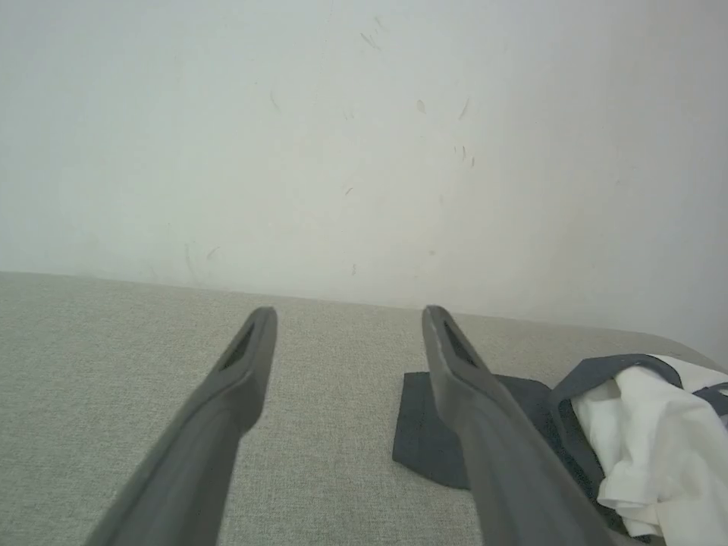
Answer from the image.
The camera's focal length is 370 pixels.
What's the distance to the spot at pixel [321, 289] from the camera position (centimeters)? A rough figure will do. 63cm
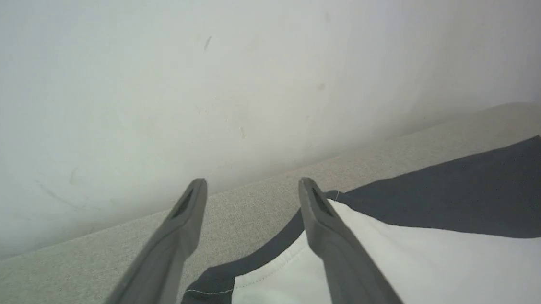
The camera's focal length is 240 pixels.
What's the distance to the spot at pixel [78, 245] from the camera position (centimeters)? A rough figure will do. 22cm
